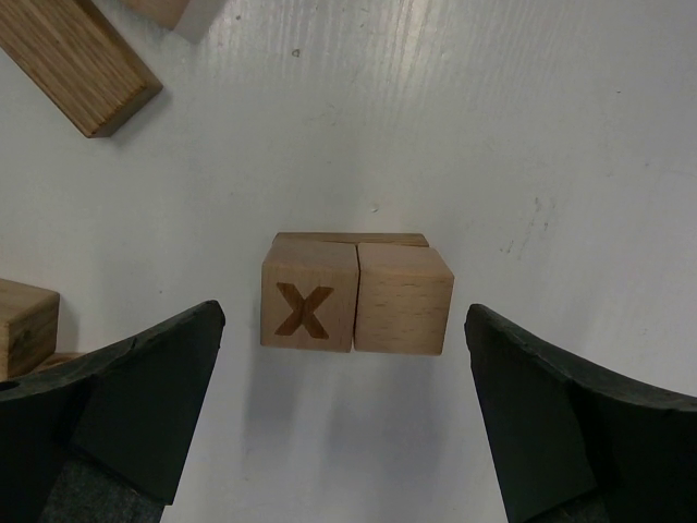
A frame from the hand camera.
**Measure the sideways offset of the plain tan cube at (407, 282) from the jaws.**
2.1 cm right

